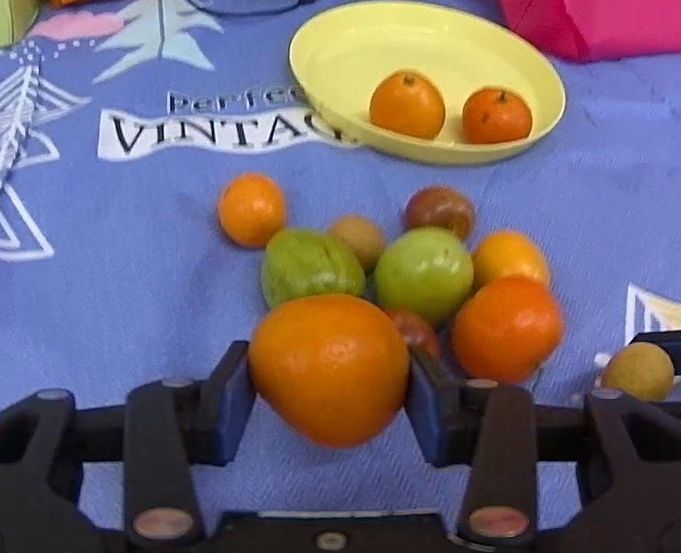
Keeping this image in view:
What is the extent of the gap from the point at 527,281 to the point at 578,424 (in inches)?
4.31

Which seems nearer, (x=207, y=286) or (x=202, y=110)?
(x=207, y=286)

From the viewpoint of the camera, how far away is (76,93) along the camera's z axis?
32.6 centimetres

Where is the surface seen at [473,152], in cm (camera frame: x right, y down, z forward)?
(7.2, -6.6, 29.8)

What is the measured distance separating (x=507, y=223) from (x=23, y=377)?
0.755ft

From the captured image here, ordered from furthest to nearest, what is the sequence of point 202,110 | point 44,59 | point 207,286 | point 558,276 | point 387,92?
point 44,59
point 202,110
point 387,92
point 558,276
point 207,286

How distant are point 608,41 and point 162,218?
0.377m

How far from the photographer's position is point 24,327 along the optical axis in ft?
0.669

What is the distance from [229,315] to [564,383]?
0.439ft

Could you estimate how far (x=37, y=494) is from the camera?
0.064 meters

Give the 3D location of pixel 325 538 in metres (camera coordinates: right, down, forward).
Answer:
(-0.002, 0.031, 0.062)

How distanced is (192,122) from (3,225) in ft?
0.404

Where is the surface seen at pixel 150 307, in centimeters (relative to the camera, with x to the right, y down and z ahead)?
(-7.5, 1.3, 21.9)

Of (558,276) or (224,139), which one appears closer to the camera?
(558,276)

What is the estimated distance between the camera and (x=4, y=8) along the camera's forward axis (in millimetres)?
342

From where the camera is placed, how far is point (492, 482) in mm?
75

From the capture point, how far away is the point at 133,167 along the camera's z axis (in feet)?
0.910

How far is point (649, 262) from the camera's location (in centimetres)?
26.0

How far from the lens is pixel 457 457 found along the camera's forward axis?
10.9 cm

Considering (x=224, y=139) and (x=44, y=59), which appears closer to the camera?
(x=224, y=139)

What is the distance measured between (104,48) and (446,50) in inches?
10.14

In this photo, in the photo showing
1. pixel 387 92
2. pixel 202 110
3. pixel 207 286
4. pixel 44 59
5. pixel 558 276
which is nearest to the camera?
pixel 207 286

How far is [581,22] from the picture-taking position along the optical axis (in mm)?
381
